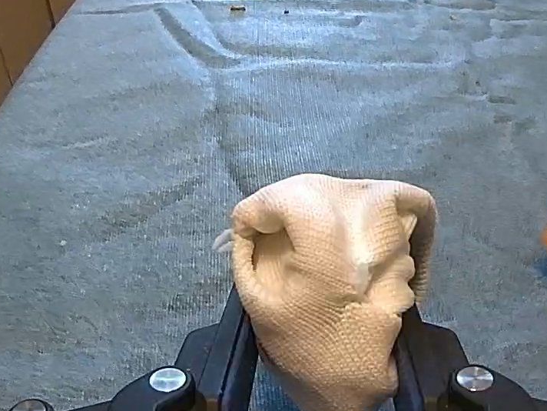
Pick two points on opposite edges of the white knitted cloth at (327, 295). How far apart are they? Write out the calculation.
True size ≈ 3.5 cm
Edge pixels: (235, 282), (406, 308)
Apparent size = sqrt((406 - 235)^2 + (308 - 282)^2) = 173 px
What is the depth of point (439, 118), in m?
0.262
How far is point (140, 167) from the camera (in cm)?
21.5
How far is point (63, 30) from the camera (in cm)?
31.5
